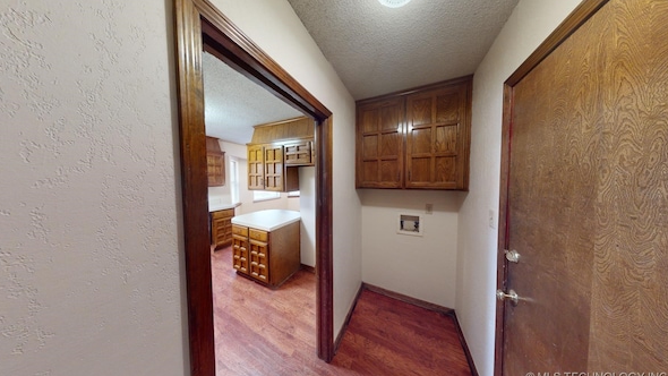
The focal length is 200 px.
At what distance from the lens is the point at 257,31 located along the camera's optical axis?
77cm

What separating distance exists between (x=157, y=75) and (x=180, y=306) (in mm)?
597

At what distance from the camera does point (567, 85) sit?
65cm

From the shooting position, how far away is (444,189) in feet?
5.59

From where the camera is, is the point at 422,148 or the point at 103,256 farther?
the point at 422,148

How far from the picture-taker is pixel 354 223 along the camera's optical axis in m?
2.04

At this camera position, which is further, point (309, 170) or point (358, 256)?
point (309, 170)

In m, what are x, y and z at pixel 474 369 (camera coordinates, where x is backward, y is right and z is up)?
(-1.36, 0.97, -1.24)

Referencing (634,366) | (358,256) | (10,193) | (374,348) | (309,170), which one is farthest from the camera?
(309,170)

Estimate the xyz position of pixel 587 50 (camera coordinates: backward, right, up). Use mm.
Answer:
(-583, 773, 420)

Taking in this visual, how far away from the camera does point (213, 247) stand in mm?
3767

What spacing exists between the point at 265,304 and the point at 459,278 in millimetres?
1942

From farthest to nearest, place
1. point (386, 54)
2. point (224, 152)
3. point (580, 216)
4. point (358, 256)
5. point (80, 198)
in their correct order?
1. point (224, 152)
2. point (358, 256)
3. point (386, 54)
4. point (580, 216)
5. point (80, 198)

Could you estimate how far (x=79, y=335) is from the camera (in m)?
0.39

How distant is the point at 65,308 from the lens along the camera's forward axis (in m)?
0.37

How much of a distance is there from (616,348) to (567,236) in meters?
0.30

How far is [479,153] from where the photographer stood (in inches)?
54.3

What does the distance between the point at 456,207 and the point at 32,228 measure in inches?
90.7

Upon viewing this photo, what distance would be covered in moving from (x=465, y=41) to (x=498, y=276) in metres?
1.37

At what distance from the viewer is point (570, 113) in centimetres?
64

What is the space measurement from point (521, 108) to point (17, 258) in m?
1.57

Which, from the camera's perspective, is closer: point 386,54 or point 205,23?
point 205,23

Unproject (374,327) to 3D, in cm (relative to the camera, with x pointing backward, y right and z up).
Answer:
(-177, 36, -123)
